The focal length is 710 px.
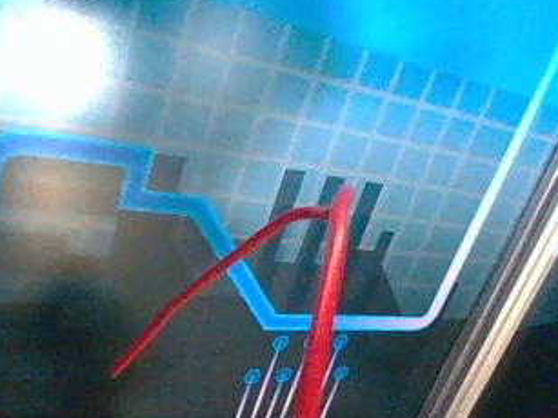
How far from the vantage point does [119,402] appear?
1.966 ft

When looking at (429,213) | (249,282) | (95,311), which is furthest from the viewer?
(429,213)

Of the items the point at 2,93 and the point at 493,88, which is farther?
the point at 493,88

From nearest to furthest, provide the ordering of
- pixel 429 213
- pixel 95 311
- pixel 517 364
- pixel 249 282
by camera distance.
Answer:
pixel 95 311, pixel 249 282, pixel 429 213, pixel 517 364

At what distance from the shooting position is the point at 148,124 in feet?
1.656

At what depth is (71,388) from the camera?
569 millimetres

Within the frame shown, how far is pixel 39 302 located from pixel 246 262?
172mm

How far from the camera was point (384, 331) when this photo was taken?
732 mm

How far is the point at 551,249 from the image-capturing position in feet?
2.431

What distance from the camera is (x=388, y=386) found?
0.778 metres

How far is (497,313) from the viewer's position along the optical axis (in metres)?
0.765

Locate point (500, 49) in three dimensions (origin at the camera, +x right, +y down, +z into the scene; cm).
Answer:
(19.4, -13.7, 63.3)

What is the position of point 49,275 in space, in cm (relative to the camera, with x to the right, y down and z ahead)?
(-16.7, 4.9, 51.7)

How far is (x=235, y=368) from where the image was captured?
0.650 meters

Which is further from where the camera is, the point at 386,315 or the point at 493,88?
the point at 386,315

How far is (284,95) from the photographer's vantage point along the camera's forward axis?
0.548 metres

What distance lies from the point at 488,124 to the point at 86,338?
40.7cm

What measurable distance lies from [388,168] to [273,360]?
0.211 meters

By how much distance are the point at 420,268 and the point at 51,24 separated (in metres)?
0.423

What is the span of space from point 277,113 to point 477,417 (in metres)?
0.470

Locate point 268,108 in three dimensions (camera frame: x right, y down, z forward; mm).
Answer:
(-8, -75, 546)

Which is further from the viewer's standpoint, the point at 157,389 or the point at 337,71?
the point at 157,389

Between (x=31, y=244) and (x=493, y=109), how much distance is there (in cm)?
42.0
